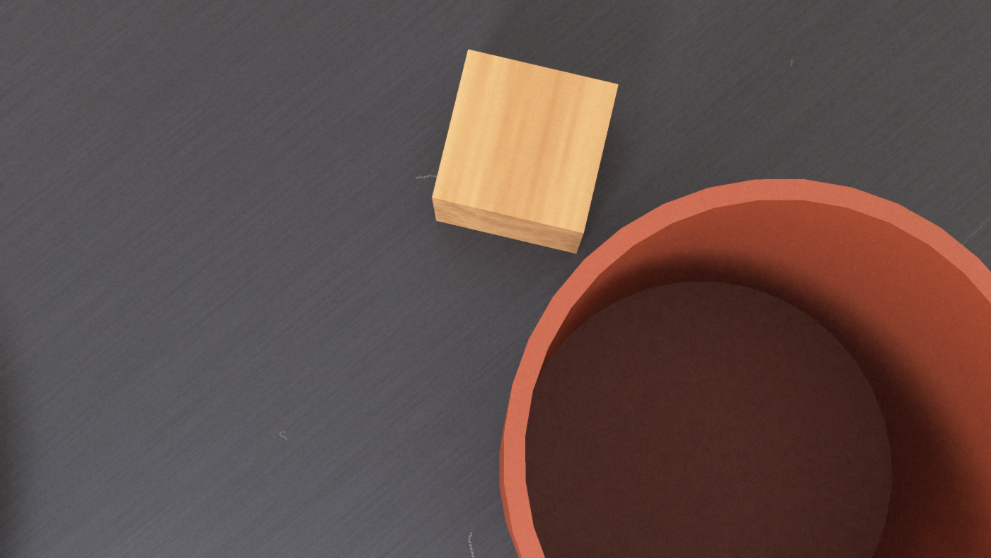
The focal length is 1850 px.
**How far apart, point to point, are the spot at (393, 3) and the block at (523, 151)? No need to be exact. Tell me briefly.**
My estimate is 5 cm.

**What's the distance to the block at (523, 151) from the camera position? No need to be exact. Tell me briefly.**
It's 34 cm away.

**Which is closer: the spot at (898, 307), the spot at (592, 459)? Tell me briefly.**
It's the spot at (898, 307).

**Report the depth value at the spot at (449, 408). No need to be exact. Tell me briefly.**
The depth is 36 cm.

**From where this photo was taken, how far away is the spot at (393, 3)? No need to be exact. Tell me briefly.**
Estimated at 37 cm.

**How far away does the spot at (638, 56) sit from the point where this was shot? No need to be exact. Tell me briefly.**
The spot at (638, 56) sits about 37 cm away.

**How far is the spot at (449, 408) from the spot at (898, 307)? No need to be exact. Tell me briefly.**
They're about 10 cm apart.

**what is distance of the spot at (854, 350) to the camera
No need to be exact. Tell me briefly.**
It's about 36 cm away.

